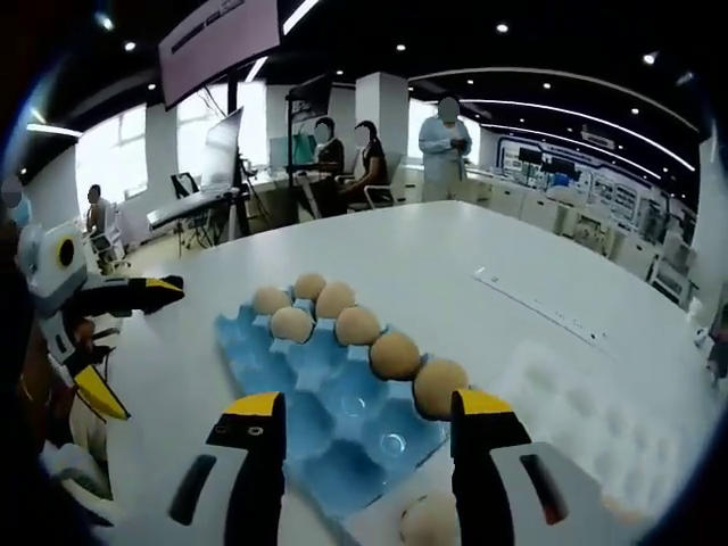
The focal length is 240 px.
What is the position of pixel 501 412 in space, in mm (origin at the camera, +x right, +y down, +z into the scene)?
(54, 53, 76)

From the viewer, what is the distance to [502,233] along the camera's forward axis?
24.68 inches

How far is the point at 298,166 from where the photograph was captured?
161.1cm

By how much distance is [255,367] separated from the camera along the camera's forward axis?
0.599 ft

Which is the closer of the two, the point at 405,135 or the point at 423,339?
the point at 423,339

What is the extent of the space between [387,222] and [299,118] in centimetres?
149.6

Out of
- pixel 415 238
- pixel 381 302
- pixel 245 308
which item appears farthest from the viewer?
pixel 415 238

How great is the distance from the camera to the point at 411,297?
33.9 centimetres

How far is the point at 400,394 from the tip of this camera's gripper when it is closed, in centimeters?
4.5

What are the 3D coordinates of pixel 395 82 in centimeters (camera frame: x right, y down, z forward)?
(51.3, -374.2, 331.5)

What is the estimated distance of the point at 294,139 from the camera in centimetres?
151.7

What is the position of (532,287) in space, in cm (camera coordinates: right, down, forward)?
(30.3, 0.9, 36.6)

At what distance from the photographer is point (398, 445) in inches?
5.26

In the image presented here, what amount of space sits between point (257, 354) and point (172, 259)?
481mm

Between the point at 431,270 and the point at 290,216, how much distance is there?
217.6cm

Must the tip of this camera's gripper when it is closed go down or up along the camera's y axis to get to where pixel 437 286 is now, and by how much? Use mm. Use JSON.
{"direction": "up", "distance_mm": 50}

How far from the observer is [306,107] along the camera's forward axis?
1.406m

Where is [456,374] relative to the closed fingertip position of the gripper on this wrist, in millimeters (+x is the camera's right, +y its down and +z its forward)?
(52, 11, 27)

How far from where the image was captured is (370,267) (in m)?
0.416

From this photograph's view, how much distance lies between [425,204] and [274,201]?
1.733m

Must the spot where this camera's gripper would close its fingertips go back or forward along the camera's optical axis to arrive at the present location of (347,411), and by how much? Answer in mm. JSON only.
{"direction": "forward", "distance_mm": 25}

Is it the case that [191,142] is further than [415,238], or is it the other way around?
[191,142]

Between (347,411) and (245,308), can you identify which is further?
(245,308)

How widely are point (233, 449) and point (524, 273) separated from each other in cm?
51.3

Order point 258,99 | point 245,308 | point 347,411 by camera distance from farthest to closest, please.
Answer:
1. point 258,99
2. point 245,308
3. point 347,411

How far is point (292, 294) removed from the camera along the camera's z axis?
11.03 inches

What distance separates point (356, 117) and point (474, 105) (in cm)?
352.6
